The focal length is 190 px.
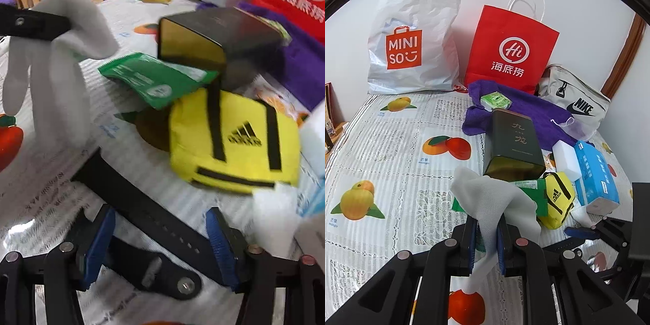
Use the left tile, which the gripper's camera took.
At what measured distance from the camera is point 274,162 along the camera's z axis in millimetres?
124

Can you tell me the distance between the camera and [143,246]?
0.369 feet

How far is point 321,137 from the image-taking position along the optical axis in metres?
0.123

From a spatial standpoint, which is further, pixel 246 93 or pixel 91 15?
pixel 246 93

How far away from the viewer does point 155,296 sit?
0.322 ft

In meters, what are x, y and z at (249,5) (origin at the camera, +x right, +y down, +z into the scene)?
(0.166, -0.298, 0.249)

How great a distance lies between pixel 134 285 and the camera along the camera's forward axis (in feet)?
0.330

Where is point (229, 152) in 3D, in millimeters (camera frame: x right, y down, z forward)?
(45, -7, 125)

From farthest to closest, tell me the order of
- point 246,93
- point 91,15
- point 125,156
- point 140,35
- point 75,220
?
point 140,35
point 246,93
point 125,156
point 75,220
point 91,15

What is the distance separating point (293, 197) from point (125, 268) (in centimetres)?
12.6

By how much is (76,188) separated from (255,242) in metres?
0.130

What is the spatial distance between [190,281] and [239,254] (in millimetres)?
48

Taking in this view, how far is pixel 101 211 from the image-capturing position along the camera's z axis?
10.1cm

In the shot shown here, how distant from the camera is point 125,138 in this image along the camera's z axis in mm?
145

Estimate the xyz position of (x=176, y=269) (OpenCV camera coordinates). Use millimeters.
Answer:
(9, 66, 106)

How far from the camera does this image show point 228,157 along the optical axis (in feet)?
0.401

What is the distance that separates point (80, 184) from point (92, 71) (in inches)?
5.01

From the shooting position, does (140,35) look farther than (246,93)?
Yes

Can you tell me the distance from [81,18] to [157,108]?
0.077 metres

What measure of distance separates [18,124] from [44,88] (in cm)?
8.9

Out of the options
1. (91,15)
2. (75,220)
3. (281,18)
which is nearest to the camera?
(91,15)

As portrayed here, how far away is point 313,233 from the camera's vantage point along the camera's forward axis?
0.095 meters

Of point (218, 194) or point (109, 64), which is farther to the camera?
point (109, 64)
